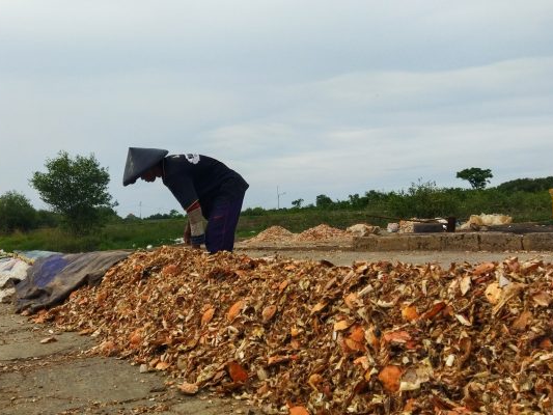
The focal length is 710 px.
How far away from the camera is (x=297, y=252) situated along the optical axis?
13236 mm

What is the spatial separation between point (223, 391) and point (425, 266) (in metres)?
1.43

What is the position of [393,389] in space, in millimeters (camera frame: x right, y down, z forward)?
(551, 855, 3301)

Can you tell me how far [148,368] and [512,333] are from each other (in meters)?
2.32

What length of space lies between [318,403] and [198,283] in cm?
224

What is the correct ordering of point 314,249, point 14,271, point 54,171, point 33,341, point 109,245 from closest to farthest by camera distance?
point 33,341 < point 14,271 < point 314,249 < point 109,245 < point 54,171

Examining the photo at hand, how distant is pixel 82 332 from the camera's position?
5946 mm

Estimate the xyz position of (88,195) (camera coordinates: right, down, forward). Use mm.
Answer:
(-7580, -481, 28758)

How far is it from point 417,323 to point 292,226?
2155 centimetres

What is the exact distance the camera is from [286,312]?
4.41 metres

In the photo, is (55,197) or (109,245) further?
(55,197)

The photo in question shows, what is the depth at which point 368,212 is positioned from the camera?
84.0ft

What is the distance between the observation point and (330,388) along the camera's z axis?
3560 mm

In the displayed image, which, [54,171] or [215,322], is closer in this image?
[215,322]

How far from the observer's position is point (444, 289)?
3864 millimetres

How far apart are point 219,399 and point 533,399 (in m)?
1.68

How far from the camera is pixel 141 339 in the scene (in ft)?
16.6

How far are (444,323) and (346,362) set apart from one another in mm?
547

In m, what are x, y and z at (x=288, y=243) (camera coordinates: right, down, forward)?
(0.29, 0.84, 16.48)

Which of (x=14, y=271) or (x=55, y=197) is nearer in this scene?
(x=14, y=271)

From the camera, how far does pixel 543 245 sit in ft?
32.3

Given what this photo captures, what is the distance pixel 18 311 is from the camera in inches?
294

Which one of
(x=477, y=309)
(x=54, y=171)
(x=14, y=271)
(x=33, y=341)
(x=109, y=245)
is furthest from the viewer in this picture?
(x=54, y=171)
